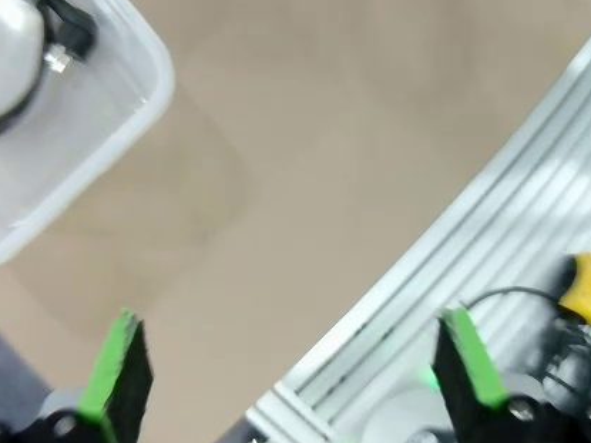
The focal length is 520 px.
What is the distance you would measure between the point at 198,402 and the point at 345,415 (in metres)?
0.246

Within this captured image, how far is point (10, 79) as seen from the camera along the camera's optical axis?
15.44 inches

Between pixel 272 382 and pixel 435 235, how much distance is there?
0.296 m

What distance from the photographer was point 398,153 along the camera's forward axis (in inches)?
18.33

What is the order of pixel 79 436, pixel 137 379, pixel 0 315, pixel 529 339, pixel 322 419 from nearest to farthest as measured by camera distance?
pixel 79 436
pixel 137 379
pixel 0 315
pixel 322 419
pixel 529 339

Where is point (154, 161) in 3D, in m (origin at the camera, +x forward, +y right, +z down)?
(0.427, -0.120, -0.050)

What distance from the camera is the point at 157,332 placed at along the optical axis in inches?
16.82

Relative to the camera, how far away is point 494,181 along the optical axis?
646 mm

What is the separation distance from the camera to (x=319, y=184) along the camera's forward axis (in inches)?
17.80

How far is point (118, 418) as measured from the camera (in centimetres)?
11.2

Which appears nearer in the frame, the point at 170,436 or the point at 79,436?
the point at 79,436

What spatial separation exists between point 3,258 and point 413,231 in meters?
0.343

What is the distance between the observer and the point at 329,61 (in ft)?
1.488

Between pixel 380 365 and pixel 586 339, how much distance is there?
0.307 m

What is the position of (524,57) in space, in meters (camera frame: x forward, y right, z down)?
(0.492, 0.244, -0.171)

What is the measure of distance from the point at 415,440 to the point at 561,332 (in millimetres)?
282

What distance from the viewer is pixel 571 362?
2.205 ft

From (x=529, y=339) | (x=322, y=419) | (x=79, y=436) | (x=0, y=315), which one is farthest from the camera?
(x=529, y=339)

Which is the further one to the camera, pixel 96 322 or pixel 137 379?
pixel 96 322

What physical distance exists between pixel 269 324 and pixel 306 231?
8.7cm

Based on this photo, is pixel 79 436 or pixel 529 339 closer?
pixel 79 436

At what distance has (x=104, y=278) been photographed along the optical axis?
16.51 inches

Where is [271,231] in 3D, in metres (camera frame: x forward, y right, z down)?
(0.445, -0.021, 0.009)
